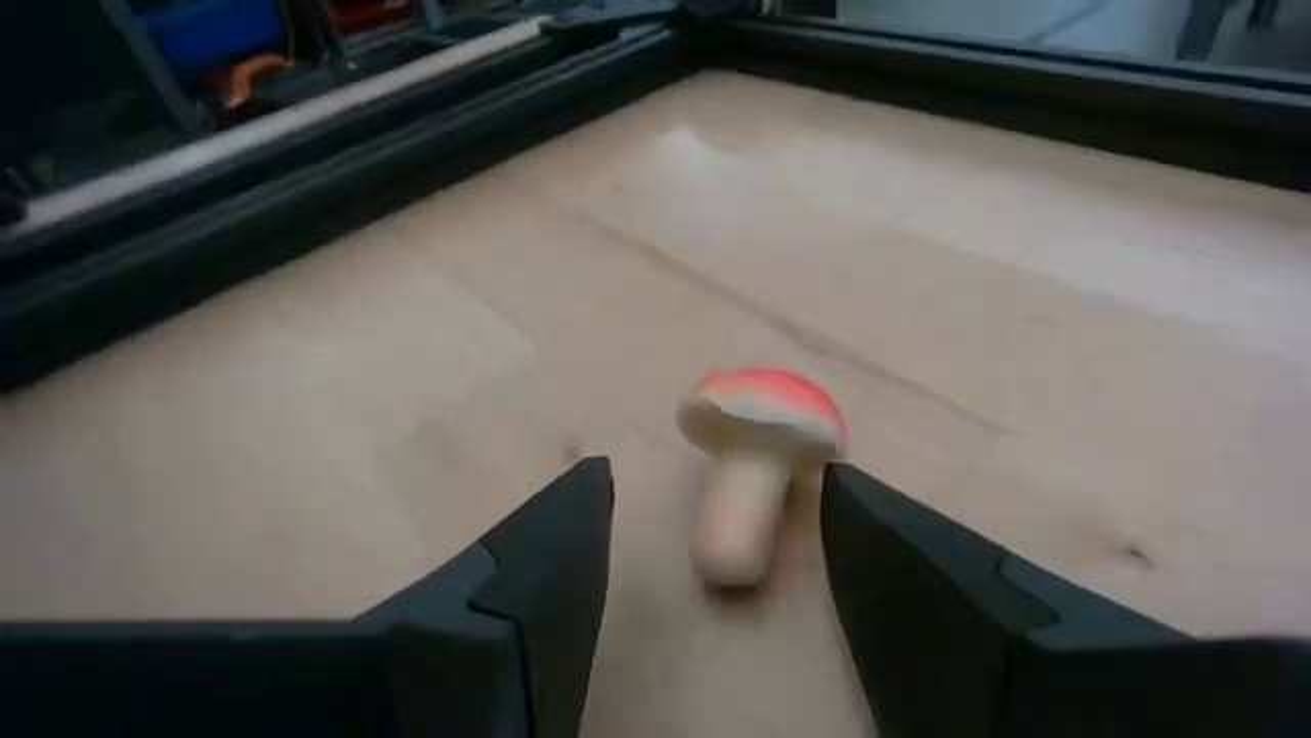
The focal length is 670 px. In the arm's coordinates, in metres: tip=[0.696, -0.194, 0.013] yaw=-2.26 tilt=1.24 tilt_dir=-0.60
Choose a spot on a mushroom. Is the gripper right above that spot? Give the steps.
Mushroom: at (758, 413)
Spot straight below the gripper: (725, 487)
Gap right in the picture ~ 0.007 m
Gap up in the picture ~ 0.004 m
Picture right, in the arm's axes = (cos(yaw), sin(yaw)) = (cos(-2.26), sin(-2.26)) = (-0.636, -0.772)
Picture up, in the arm's axes = (-sin(yaw), cos(yaw)) = (0.772, -0.636)
Move = gap right * picture right + gap up * picture up = 0.007 * (-0.636, -0.772) + 0.004 * (0.772, -0.636) = (-0.001, -0.008) m
Target = tip + move = (0.696, -0.194) + (-0.001, -0.008) = (0.695, -0.202) m
Length of the move = sqrt((-0.001)**2 + (-0.008)**2) = 0.008 m
Lined up (within 0.02 m)? 0.008 < 0.02, so yes
